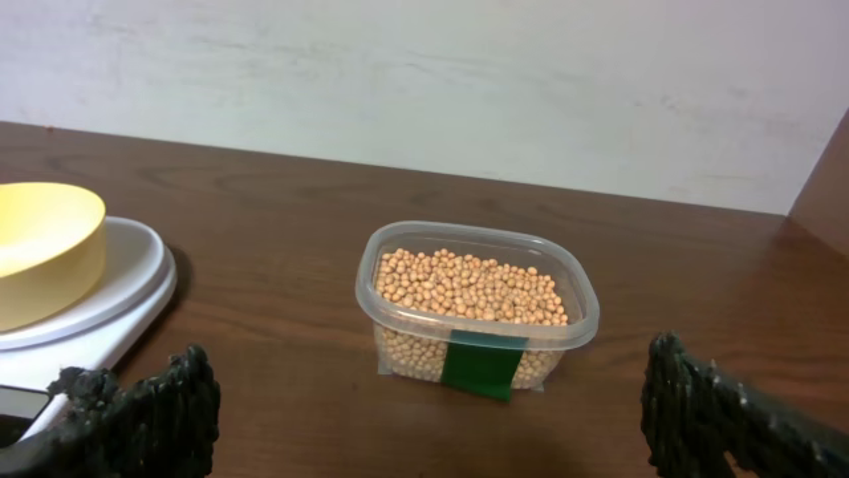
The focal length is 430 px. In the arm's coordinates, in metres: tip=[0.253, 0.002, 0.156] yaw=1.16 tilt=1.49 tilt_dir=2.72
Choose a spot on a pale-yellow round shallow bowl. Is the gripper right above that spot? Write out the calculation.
Pale-yellow round shallow bowl: at (51, 213)
Where the gripper would land: below the picture
Error right in the picture ≈ -0.254 m
Error up in the picture ≈ 0.203 m
Picture right, in the arm's axes = (cos(yaw), sin(yaw)) = (cos(1.16), sin(1.16)) = (0.399, 0.917)
Picture up, in the arm's axes = (-sin(yaw), cos(yaw)) = (-0.917, 0.399)
Move = error right × picture right + error up × picture up = -0.254 × (0.399, 0.917) + 0.203 × (-0.917, 0.399) = (-0.287, -0.152) m
New position = tip + move = (0.253, 0.002) + (-0.287, -0.152) = (-0.034, -0.150) m
Distance to move = √((-0.287)² + (-0.152)²) = 0.325 m
Lined up (within 0.02 m)? 0.325 ≥ 0.02, so no
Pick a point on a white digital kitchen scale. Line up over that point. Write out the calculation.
White digital kitchen scale: at (84, 337)
Where the gripper would land: below the picture
Error right in the picture ≈ -0.198 m
Error up in the picture ≈ 0.133 m
Picture right, in the arm's axes = (cos(yaw), sin(yaw)) = (cos(1.16), sin(1.16)) = (0.399, 0.917)
Picture up, in the arm's axes = (-sin(yaw), cos(yaw)) = (-0.917, 0.399)
Move = error right × picture right + error up × picture up = -0.198 × (0.399, 0.917) + 0.133 × (-0.917, 0.399) = (-0.201, -0.128) m
New position = tip + move = (0.253, 0.002) + (-0.201, -0.128) = (0.052, -0.126) m
Distance to move = √((-0.201)² + (-0.128)²) = 0.238 m
Lined up to begin with (within 0.02 m)? 0.238 ≥ 0.02, so no
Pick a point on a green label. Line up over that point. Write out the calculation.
Green label: at (479, 371)
Where the gripper would land: below the picture
Error right in the picture ≈ 0.051 m
Error up in the picture ≈ 0.136 m
Picture right, in the arm's axes = (cos(yaw), sin(yaw)) = (cos(1.16), sin(1.16)) = (0.399, 0.917)
Picture up, in the arm's axes = (-sin(yaw), cos(yaw)) = (-0.917, 0.399)
Move = error right × picture right + error up × picture up = 0.051 × (0.399, 0.917) + 0.136 × (-0.917, 0.399) = (-0.104, 0.101) m
New position = tip + move = (0.253, 0.002) + (-0.104, 0.101) = (0.149, 0.103) m
Distance to move = √((-0.104)² + 0.101²) = 0.145 m
Lined up to begin with (within 0.02 m)? 0.145 ≥ 0.02, so no
